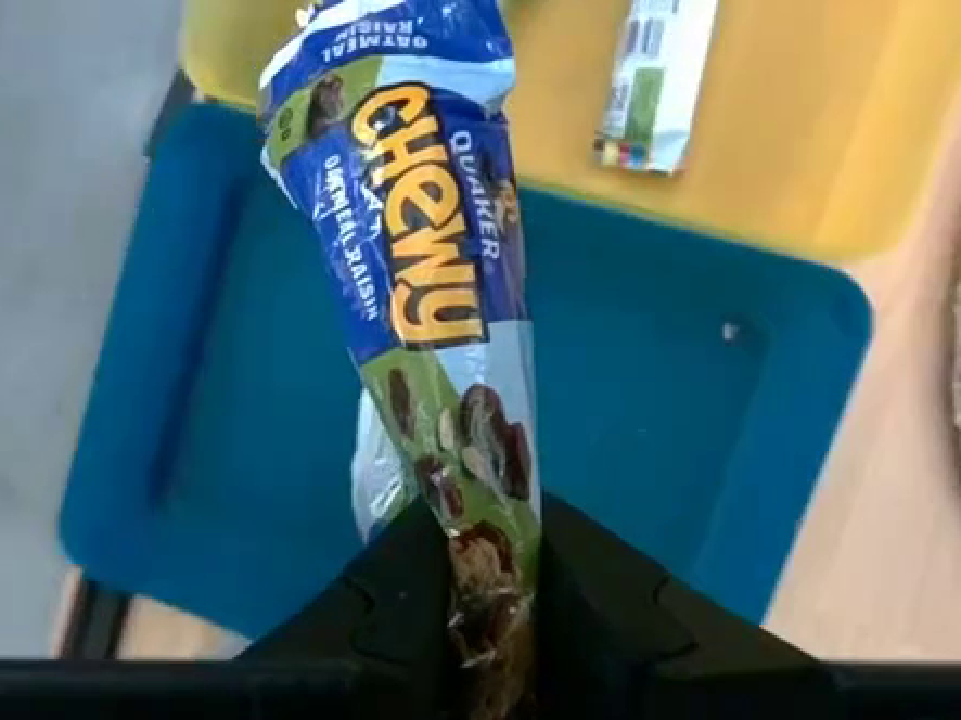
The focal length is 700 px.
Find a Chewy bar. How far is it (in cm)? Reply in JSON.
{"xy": [664, 35], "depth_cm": 25.0}
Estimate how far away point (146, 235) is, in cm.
25.7
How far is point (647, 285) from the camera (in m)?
0.275
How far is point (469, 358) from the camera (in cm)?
7.8
